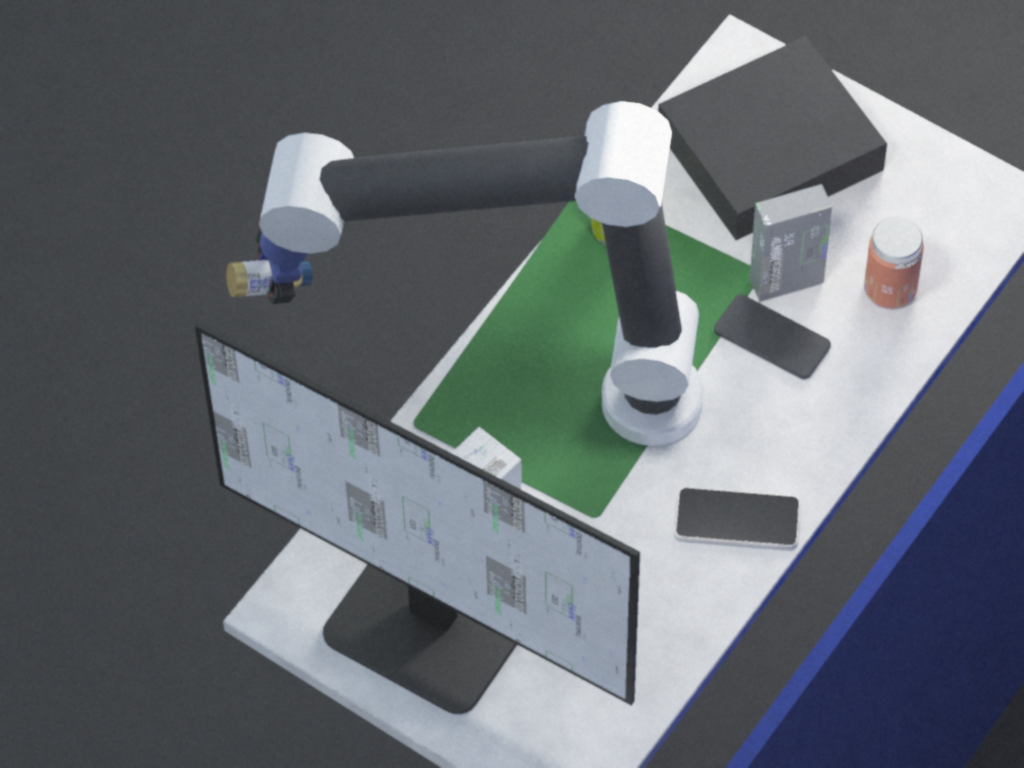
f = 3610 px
Question: How far does the jar at (894,262) lie from the point of view of this shot?
Answer: The depth is 4.65 metres.

Question: How far does the monitor at (422,539) lie from the point of view of this shot?
Answer: The depth is 4.29 metres.

Question: How far does the point at (674,347) lie from the point of view of this shot?
Answer: The depth is 4.49 metres.

